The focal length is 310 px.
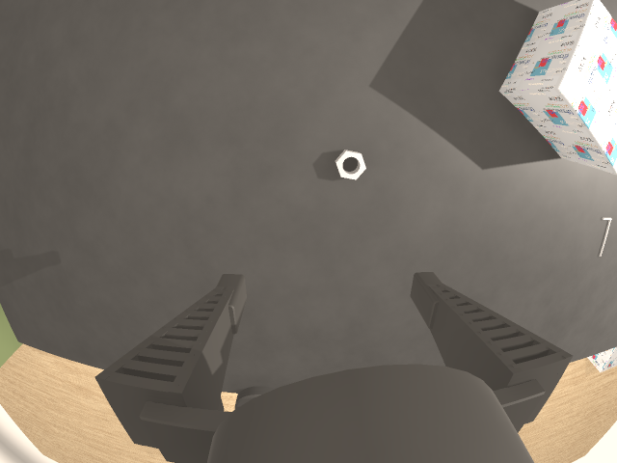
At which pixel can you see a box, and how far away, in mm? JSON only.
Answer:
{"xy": [571, 82], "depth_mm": 171}

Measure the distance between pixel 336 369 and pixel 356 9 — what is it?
0.437 metres

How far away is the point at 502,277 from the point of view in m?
0.346

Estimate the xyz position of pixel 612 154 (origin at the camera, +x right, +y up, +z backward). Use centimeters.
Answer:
(29.9, 7.5, -19.0)

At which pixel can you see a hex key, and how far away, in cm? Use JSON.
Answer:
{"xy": [605, 234], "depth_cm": 32.0}

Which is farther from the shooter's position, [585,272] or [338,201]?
[585,272]

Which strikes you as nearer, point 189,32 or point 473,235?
point 189,32

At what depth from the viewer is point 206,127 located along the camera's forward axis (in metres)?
0.286

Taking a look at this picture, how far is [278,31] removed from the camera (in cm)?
25.2

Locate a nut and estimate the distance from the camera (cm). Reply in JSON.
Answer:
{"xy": [356, 172], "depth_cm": 29.0}

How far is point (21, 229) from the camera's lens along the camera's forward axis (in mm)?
327

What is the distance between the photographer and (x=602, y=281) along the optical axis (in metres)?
0.353

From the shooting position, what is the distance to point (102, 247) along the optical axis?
0.335m

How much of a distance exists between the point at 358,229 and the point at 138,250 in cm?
26.1

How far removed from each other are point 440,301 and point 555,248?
0.369 m

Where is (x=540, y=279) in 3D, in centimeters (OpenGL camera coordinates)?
(33.0, -6.8, -34.8)

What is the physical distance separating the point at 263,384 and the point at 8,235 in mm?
484

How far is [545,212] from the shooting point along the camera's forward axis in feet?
1.027

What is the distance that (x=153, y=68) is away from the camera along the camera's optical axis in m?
0.262

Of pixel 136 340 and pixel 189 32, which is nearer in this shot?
pixel 189 32
